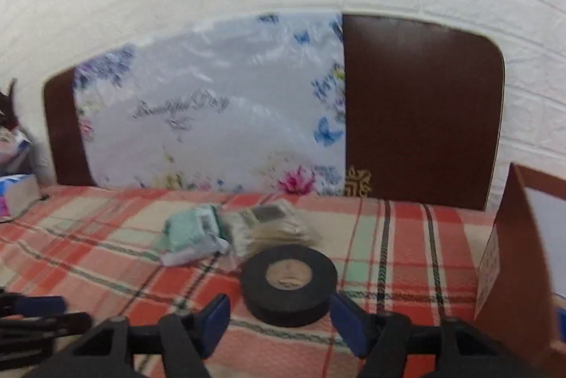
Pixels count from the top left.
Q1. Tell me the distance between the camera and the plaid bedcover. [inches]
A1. 11.8 in.

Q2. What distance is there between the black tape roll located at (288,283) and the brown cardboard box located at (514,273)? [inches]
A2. 6.1 in.

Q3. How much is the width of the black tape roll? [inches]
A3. 2.8 in.

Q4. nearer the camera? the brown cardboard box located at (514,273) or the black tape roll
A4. The brown cardboard box.

